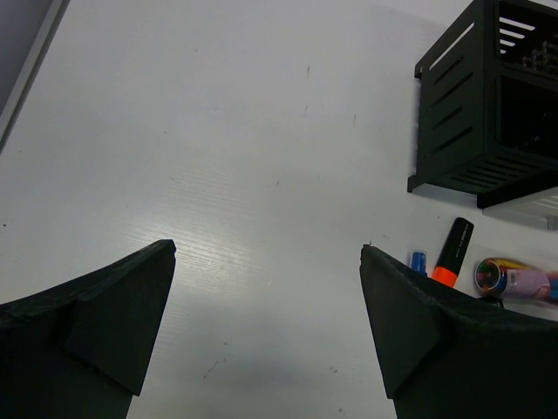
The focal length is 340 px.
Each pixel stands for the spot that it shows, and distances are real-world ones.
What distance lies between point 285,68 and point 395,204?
0.219 m

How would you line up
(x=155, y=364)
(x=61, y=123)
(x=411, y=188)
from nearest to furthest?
(x=155, y=364), (x=61, y=123), (x=411, y=188)

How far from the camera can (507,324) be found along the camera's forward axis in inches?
2.41

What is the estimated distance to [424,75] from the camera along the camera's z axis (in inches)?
17.22

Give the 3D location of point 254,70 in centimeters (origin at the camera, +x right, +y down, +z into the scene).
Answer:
(-3.1, -17.7, 42.4)

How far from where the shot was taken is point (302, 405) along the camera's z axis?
0.349m

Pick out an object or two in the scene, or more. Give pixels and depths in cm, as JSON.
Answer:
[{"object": "black organiser", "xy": [472, 113], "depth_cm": 32.9}, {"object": "orange highlighter", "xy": [451, 251], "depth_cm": 40.3}]

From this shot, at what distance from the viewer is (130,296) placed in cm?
10.7

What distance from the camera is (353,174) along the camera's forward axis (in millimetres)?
416

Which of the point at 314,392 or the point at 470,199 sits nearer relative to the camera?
the point at 314,392

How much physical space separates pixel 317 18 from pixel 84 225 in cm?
38.9

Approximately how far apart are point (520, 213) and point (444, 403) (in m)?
0.467

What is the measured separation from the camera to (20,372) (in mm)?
63

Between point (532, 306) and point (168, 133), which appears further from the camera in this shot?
point (532, 306)

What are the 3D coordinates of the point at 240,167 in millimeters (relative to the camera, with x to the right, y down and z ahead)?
(-44, -52, 393)

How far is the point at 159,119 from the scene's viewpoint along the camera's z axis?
1.276ft

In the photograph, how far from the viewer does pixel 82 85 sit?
382 mm
